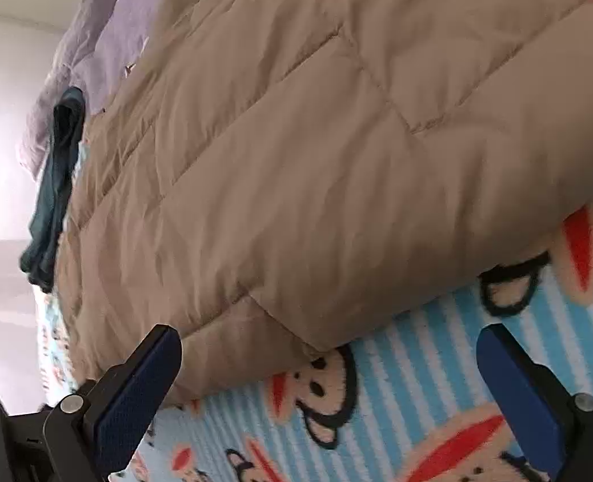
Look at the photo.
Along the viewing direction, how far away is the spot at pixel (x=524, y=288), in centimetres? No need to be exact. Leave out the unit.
12
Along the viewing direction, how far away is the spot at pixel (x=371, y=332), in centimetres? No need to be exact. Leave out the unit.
17
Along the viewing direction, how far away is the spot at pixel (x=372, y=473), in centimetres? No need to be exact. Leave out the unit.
16
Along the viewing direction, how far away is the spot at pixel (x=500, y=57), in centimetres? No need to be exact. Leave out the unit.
10
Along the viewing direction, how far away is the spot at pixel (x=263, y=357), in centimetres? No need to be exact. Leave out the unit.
16
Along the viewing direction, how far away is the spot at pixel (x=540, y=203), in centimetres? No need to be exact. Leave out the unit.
9
